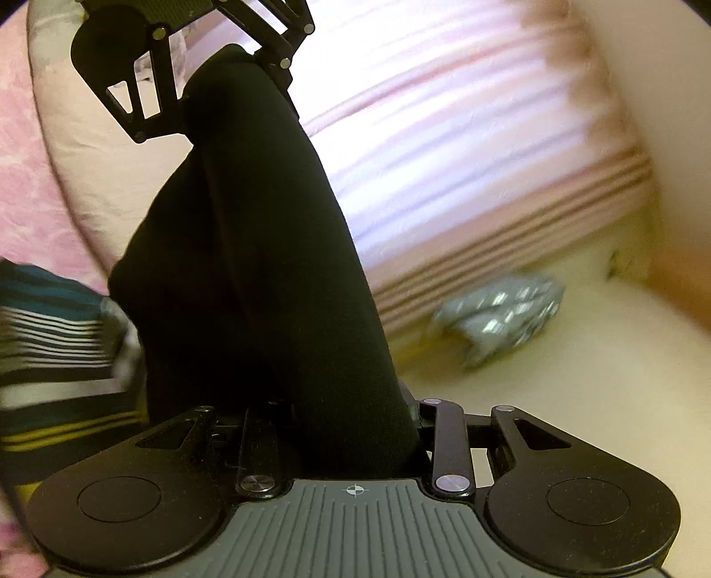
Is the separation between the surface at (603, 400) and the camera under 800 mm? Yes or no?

no

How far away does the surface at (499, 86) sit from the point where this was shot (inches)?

I'd estimate 56.3 in.

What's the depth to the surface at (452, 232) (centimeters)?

The camera is 182.6 cm from the surface at (452, 232).

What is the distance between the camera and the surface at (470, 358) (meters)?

About 1.908 m from the camera.

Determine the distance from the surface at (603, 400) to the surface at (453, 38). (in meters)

About 2.007 m.

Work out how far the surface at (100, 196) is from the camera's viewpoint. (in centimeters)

It's about 62.3 cm away.

